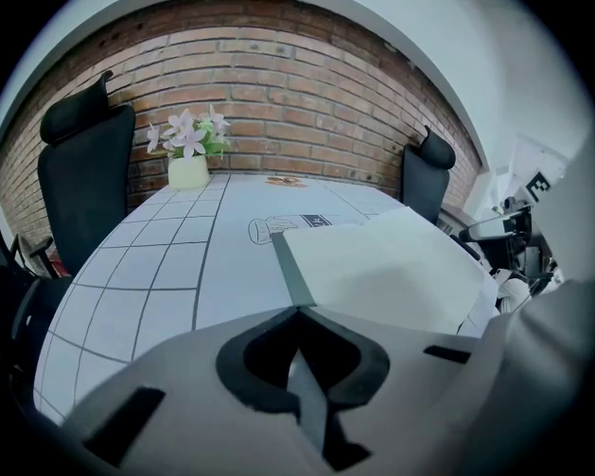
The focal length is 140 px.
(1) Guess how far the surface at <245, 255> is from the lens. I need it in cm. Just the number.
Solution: 15.5
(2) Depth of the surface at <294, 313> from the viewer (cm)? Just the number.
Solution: 9.6
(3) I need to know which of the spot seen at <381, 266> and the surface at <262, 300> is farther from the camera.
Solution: spot seen at <381, 266>
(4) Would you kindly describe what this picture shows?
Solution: A wide-angle view over a gripper shows a table with a white grid-patterned covering, a pot of pale flowers and a large pale sheet-like item, with black office chairs and a brick wall behind.
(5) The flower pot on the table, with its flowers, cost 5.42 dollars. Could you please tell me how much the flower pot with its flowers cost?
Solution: 5.42 dollars
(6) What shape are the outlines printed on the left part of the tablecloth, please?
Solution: They are squares arranged in a grid.
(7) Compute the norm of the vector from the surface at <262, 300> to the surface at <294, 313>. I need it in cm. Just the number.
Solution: 3.4
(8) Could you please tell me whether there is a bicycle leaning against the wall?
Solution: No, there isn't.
